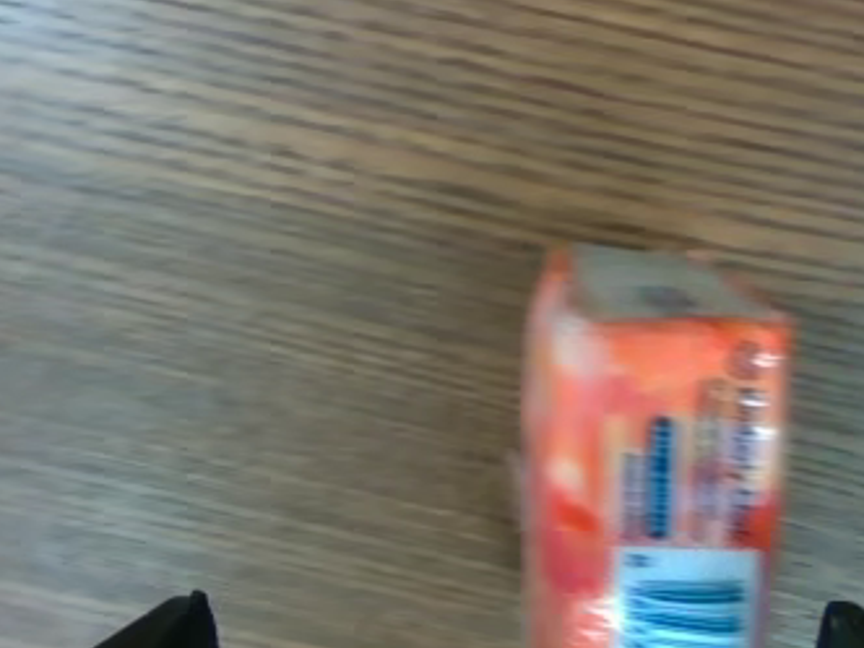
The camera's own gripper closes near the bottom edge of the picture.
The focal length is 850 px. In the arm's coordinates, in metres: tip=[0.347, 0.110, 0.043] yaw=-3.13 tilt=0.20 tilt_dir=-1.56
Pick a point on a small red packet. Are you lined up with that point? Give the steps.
Small red packet: pixel (657, 344)
Going straight down, the gripper lands at: (513, 458)
Offset right in the image ≈ 0.014 m
Offset up in the image ≈ 0.035 m
Image right, in the arm's axes = (cos(yaw), sin(yaw)) = (cos(-3.13), sin(-3.13)) = (-1.000, -0.012)
Image up, in the arm's axes = (-sin(yaw), cos(yaw)) = (0.012, -1.000)
Move = offset right × image right + offset up × image up = 0.014 × (-1.000, -0.012) + 0.035 × (0.012, -1.000) = (-0.014, -0.035) m
New position = tip + move = (0.347, 0.110) + (-0.014, -0.035) = (0.333, 0.075) m
Length of the move = √((-0.014)² + (-0.035)²) = 0.038 m
Lined up (within 0.02 m)? 0.038 ≥ 0.02, so no
